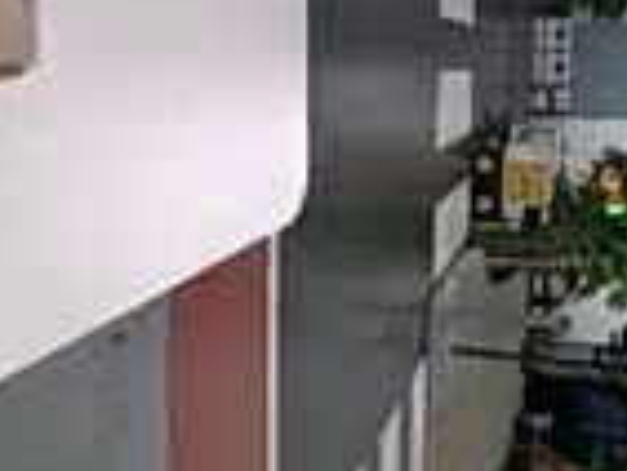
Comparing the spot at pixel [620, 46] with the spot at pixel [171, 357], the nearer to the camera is the spot at pixel [171, 357].
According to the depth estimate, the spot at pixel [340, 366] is 14.7 feet from the camera.
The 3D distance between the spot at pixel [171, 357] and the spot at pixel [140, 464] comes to 1.3 feet.
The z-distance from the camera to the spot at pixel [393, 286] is 18.3 feet.
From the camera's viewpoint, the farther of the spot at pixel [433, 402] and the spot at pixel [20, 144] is the spot at pixel [433, 402].
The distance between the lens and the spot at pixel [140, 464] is 7.8 feet.
